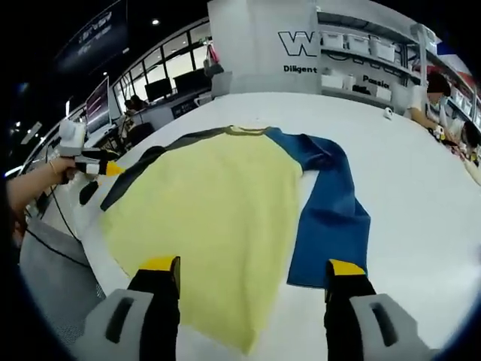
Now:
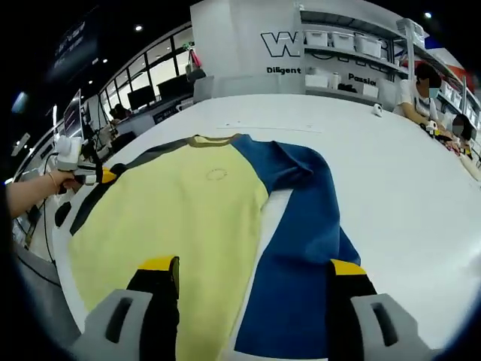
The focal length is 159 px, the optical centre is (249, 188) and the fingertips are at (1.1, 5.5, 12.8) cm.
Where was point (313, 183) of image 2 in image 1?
[334, 167]
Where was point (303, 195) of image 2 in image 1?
[327, 174]
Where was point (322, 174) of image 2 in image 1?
[340, 160]
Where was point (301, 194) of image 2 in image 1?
[326, 174]
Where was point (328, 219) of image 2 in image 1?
[346, 190]
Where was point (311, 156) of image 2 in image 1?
[332, 147]
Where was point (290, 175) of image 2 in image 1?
[317, 160]
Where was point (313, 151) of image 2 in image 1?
[334, 143]
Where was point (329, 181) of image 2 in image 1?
[346, 165]
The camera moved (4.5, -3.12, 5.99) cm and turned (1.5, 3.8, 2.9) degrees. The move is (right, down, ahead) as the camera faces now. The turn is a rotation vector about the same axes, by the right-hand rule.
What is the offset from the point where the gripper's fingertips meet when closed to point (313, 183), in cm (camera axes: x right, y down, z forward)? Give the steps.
Match in image 1: (334, 167)
Lens distortion: too large to triangulate
Depth ≈ 18.5 cm
Right of the camera ≈ 7.8 cm
Down from the camera ≈ -0.6 cm
Offset = (right, down, depth) - fingertips = (7.8, -0.6, 18.5) - (1.1, 5.5, 12.8) = (6.7, -6.1, 5.7) cm
Would closing now pinch that exact spot? no
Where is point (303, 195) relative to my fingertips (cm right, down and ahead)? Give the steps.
Match in image 1: (327, 174)
Lens distortion: too large to triangulate
Depth ≈ 18.2 cm
Right of the camera ≈ 6.4 cm
Down from the camera ≈ 0.9 cm
Offset = (right, down, depth) - fingertips = (6.4, 0.9, 18.2) - (1.1, 5.5, 12.8) = (5.3, -4.6, 5.4) cm
Would closing now pinch that exact spot? no
